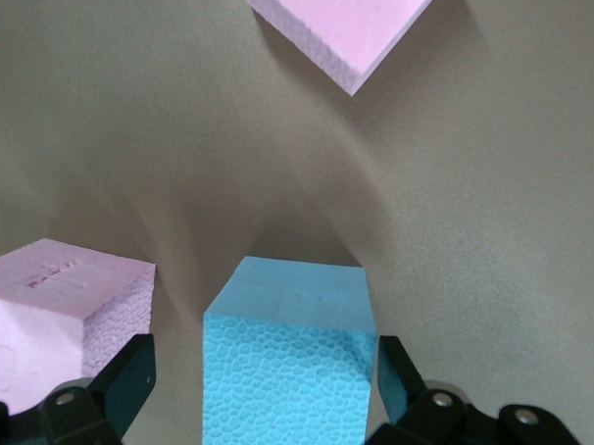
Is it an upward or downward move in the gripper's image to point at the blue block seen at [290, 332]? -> Looks like up.
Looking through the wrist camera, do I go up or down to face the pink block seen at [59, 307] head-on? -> Up, in its own frame.
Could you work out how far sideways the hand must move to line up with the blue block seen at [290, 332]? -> Just about 0.4 inches to the right.
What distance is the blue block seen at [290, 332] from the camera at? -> Maybe 5.0 inches.
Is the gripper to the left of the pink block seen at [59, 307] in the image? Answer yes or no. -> No.
